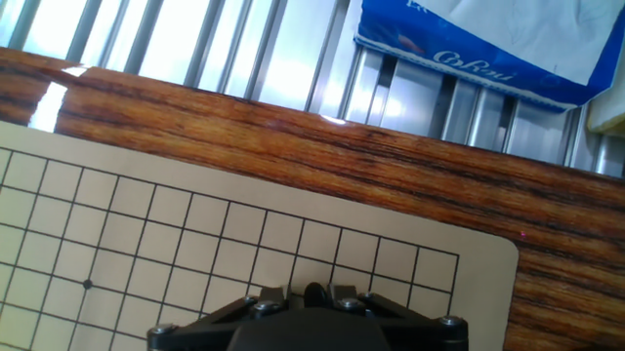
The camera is 27.0 cm above the table.
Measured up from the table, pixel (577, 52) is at 4.6 cm.
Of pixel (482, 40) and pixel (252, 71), pixel (482, 40) is higher.
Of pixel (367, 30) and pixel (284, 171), pixel (284, 171) is lower.
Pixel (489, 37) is 4.6 cm above the table.
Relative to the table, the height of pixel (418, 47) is 2.8 cm.
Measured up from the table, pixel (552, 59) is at 4.5 cm.
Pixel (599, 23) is 4.9 cm above the table.
